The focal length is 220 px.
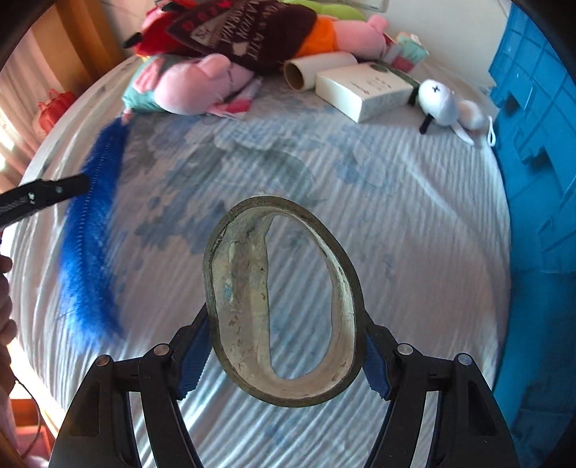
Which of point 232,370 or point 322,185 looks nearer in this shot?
point 232,370

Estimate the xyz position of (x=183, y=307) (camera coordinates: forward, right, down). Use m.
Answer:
(0.148, -0.074, 0.045)

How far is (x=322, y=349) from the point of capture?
0.446 ft

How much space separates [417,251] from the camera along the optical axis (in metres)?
0.155

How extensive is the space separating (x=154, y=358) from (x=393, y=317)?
0.148 m

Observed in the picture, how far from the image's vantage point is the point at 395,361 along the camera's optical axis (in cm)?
6.7

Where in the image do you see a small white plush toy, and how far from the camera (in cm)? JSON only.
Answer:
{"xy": [443, 103], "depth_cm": 17.7}

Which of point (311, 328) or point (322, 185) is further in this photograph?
point (322, 185)

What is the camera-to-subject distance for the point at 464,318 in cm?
13.6

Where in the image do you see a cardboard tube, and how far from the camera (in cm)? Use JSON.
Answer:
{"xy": [313, 70], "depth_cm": 20.4}

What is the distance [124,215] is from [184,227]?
0.079m

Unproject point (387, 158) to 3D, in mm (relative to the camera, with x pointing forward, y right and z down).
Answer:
(189, 102, -86)

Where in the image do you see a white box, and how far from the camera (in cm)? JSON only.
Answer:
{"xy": [363, 90], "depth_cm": 18.6}

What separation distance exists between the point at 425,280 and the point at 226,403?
17.4 cm

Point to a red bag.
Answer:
(54, 108)

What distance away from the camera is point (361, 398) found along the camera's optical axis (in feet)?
0.396

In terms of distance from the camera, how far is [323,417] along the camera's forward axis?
4.64 inches

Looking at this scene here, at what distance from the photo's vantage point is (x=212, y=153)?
200 mm

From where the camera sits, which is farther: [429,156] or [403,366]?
[429,156]

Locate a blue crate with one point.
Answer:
(532,144)

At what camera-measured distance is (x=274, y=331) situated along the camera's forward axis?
0.141m

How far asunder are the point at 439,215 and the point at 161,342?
25.7 centimetres
